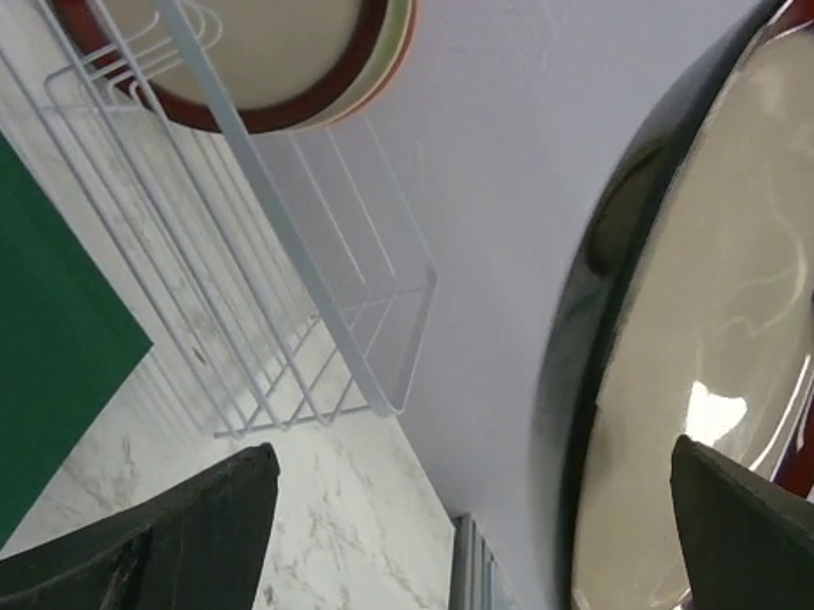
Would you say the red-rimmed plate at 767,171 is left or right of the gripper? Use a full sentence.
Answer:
Aligning the TCP with the red-rimmed plate at 767,171 requires a shift to the right.
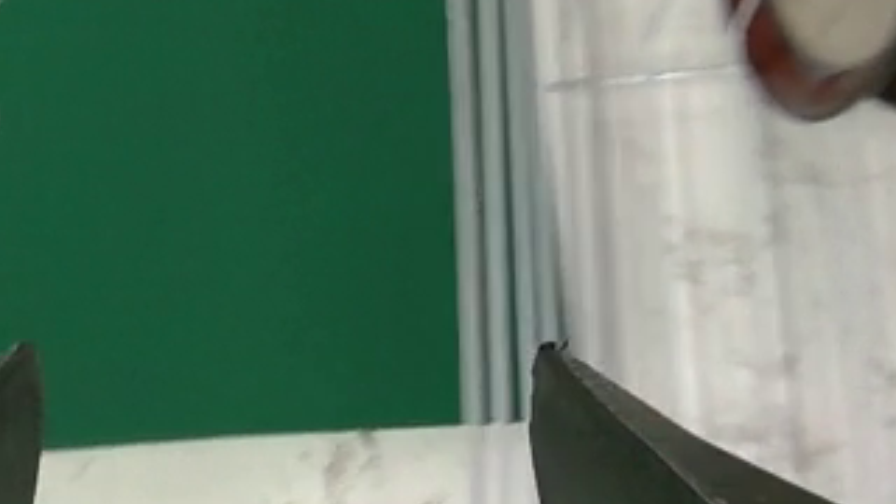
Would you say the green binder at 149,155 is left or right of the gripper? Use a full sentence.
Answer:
Aligning the TCP with the green binder at 149,155 requires a shift to the left.
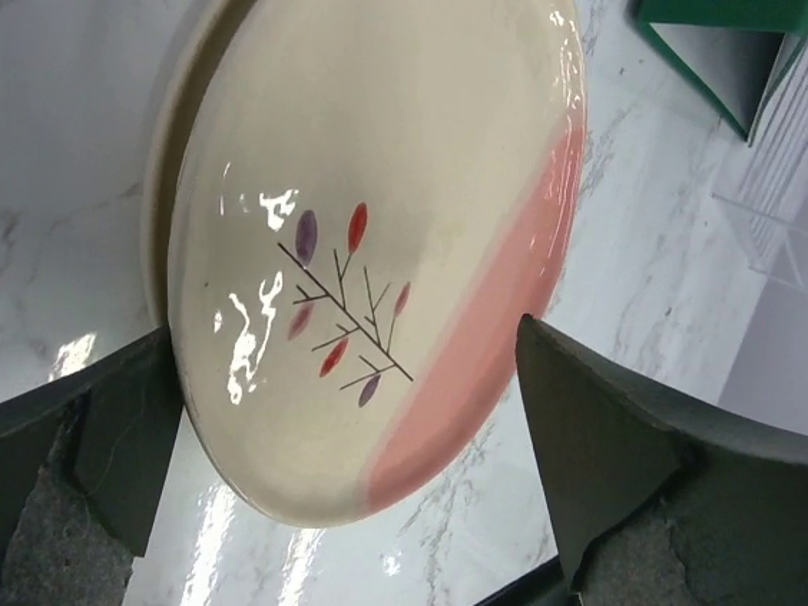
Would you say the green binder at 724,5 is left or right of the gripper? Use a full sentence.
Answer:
Aligning the TCP with the green binder at 724,5 requires a shift to the right.
